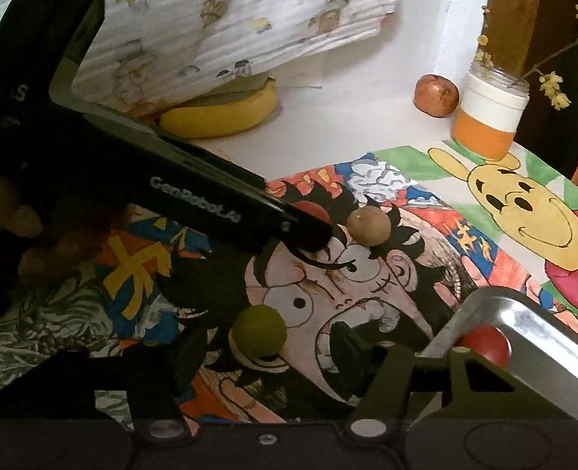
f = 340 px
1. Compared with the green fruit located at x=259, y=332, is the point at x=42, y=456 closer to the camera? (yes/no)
yes
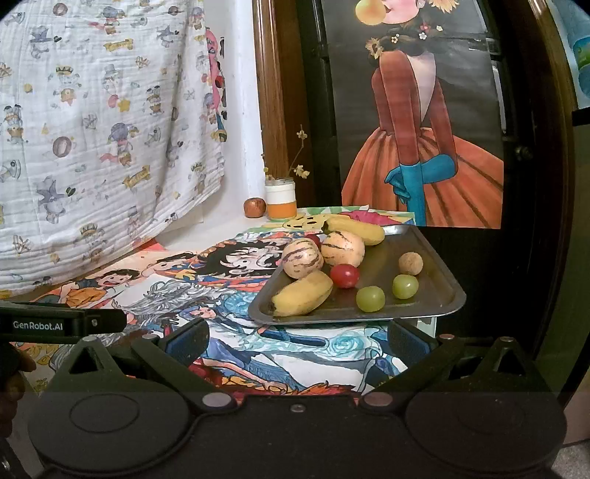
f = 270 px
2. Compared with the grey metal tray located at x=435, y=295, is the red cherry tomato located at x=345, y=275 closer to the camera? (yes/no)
no
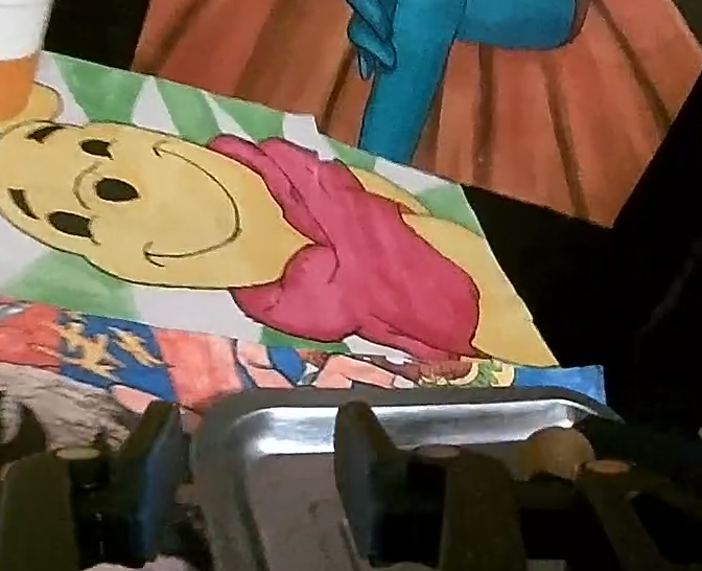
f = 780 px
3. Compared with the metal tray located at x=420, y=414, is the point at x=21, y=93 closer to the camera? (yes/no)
no
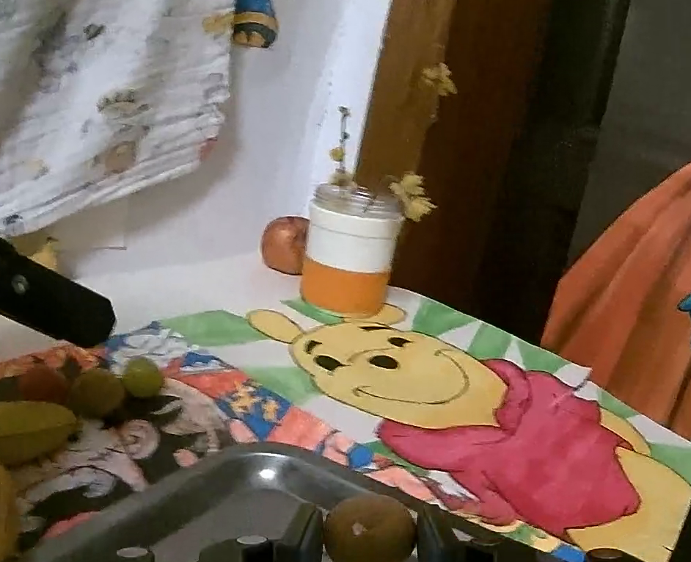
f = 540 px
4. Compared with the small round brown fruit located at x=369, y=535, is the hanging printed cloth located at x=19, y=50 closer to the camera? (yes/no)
no
